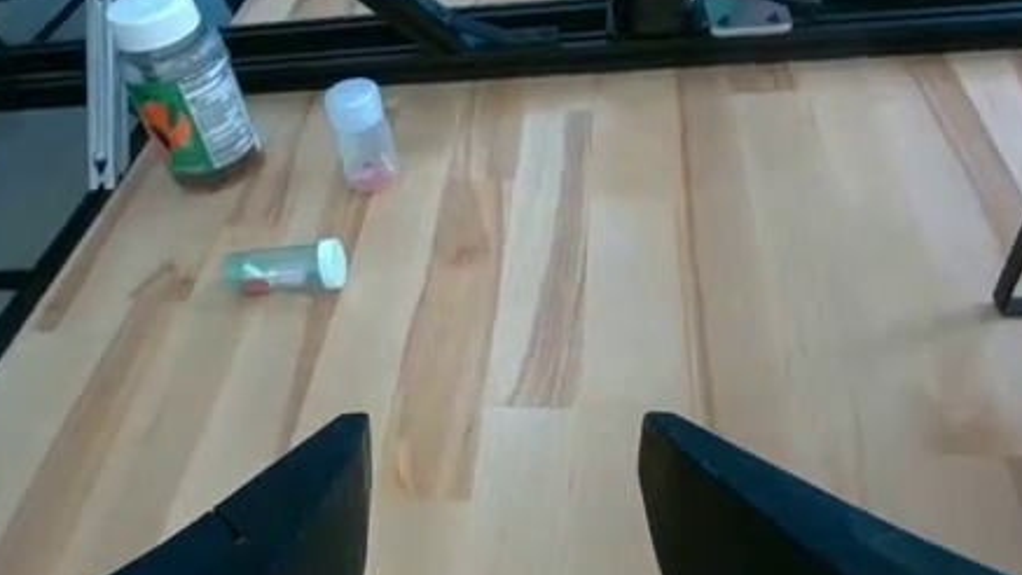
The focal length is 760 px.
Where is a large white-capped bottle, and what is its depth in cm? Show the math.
Position in the image: (178, 82)
Edges: (129, 97), (231, 62)
Size in the image = √((231 - 129)² + (97 - 62)²) = 108 px
Real size ≈ 6.3 cm
Distance = focal length × real size / size in the image = 760 × 6.3 / 108 = 44.3 cm
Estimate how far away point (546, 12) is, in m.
0.544
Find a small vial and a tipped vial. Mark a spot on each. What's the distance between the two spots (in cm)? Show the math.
Small vial: pixel (358, 136), depth ≈ 44.0 cm
Tipped vial: pixel (288, 267), depth ≈ 41.0 cm
Difference across the image ≈ 8.5 cm
Depth difference = 44.0 - 41.0 = 3.0 cm
Distance = √(difference across the image² + depth difference²) = √(8.5² + 3.0²) = 9.0 cm
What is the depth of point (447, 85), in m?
0.539
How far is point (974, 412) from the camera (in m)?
0.306
